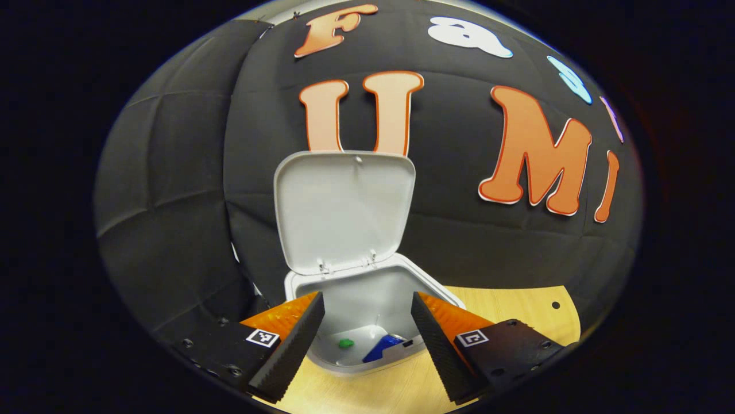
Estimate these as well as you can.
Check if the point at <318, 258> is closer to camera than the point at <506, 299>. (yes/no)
yes
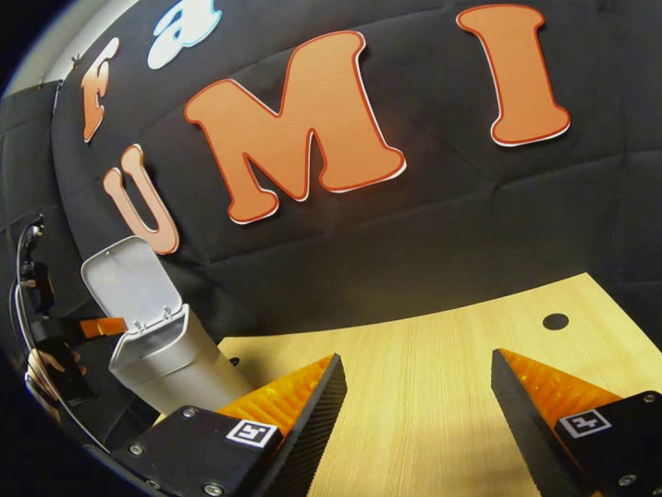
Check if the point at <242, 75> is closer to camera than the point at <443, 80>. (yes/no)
no
